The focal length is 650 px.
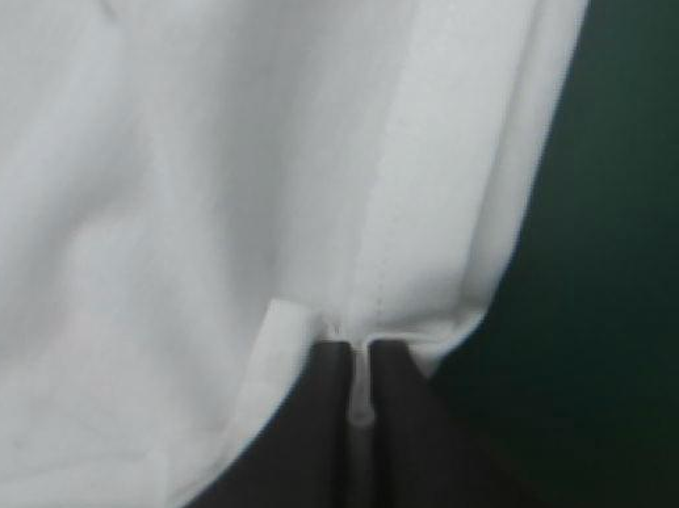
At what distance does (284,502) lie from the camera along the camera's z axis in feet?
0.231

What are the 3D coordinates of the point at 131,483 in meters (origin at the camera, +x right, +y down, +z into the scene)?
(-0.041, 0.045, 0.134)

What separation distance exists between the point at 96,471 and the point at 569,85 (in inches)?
4.67

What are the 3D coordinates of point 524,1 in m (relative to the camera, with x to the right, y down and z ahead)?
(0.034, -0.047, 0.118)

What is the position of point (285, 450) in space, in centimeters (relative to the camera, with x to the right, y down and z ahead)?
(-0.7, 2.4, 8.2)

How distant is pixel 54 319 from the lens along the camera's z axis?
13.5 cm

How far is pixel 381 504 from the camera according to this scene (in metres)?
0.100

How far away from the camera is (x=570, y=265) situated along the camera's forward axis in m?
0.121

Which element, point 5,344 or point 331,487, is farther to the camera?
point 5,344

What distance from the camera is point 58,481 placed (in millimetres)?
136

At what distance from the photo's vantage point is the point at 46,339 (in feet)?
0.445

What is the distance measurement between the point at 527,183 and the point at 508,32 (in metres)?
0.029

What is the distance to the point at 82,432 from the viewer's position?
0.136 metres

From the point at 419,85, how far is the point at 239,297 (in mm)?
55

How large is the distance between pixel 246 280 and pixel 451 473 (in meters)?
0.066

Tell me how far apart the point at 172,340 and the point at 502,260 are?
2.63 inches

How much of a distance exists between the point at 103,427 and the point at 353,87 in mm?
85

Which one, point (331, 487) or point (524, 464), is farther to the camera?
point (524, 464)

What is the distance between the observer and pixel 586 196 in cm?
11.9

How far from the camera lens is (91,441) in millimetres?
136
